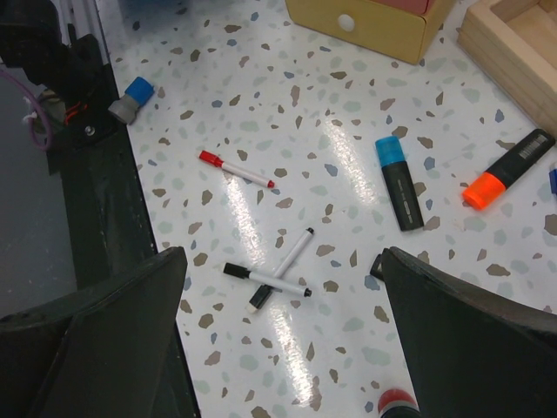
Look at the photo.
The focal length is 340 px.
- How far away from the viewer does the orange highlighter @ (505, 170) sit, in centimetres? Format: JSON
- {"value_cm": 34.1}
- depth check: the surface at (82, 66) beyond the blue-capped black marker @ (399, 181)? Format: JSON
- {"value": true}
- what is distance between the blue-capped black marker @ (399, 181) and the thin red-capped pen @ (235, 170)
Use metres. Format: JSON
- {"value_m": 0.191}
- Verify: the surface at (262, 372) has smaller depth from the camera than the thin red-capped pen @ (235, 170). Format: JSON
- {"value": true}
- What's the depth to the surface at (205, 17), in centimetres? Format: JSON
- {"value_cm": 51.2}
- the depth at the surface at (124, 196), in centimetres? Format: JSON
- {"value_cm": 45.2}
